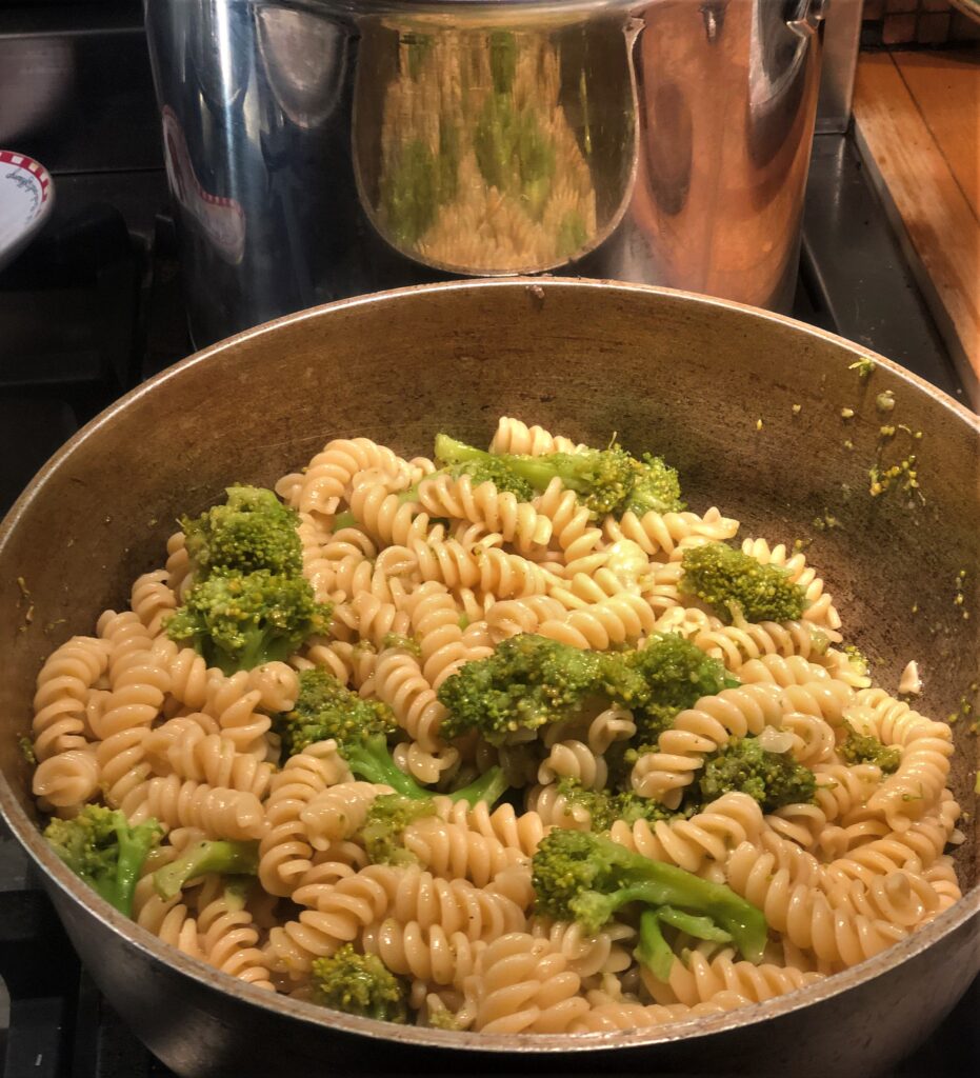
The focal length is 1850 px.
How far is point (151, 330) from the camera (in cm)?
63.4
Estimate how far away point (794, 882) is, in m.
0.441
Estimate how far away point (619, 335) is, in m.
0.537
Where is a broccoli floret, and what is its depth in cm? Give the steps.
Position in the image: (582, 476)
Edges: (436, 450), (679, 493)
Span in pixels = √((679 − 436)² + (493 − 450)²) = 247 px
True span ≈ 7.2 cm
Depth = focal length × true span / span in pixels = 1850 × 7.2 / 247 = 53.9 cm
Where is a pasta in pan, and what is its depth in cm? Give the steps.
Position in the image: (582, 766)
Edges: (39, 702), (958, 805)
Span in pixels = √((958 − 39)² + (805 − 702)²) = 925 px
True span ≈ 23.7 cm
Depth = focal length × true span / span in pixels = 1850 × 23.7 / 925 = 47.4 cm
